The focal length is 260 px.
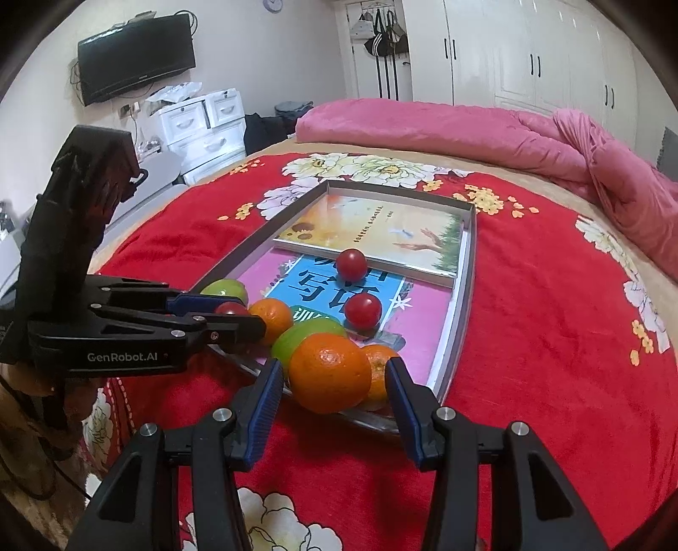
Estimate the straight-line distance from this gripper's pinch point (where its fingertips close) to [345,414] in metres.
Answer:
0.03

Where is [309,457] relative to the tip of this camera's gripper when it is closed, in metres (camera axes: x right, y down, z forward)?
(-0.018, 0.065, 0.013)

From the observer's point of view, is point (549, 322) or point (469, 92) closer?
point (549, 322)

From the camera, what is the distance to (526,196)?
1.083ft

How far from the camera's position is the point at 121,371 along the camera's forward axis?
0.08 m

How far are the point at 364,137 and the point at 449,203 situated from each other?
18.53 inches

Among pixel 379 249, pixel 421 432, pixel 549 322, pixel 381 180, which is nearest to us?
pixel 421 432

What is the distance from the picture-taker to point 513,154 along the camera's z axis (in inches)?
18.41

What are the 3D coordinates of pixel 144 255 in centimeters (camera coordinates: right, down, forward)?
(-30.5, -6.6, 32.9)

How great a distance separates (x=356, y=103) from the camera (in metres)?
0.72

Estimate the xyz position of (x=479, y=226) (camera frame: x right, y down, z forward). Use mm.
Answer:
(188, -92, 295)

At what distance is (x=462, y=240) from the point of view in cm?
26.8

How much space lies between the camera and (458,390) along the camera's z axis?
157mm

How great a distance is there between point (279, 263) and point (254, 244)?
0.04 meters

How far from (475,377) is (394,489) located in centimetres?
9.6

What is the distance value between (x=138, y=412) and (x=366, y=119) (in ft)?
2.75

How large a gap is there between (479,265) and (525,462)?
0.23 metres

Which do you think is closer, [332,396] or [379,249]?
[332,396]

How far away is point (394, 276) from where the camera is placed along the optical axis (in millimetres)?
245

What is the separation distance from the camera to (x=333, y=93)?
2431 millimetres

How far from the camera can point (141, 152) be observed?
35.21 inches

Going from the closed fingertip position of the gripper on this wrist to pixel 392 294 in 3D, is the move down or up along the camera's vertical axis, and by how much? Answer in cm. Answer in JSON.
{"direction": "up", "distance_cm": 3.8}

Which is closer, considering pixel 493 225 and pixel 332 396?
pixel 332 396

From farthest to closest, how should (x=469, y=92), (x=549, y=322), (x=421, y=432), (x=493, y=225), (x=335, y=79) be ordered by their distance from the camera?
(x=335, y=79) → (x=469, y=92) → (x=493, y=225) → (x=549, y=322) → (x=421, y=432)

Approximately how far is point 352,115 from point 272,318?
2.526 feet

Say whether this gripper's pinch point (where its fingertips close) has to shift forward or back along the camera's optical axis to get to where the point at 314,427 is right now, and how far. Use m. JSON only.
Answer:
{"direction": "forward", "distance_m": 0.027}

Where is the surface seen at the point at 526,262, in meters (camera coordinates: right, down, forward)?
(0.212, -0.038, 0.232)
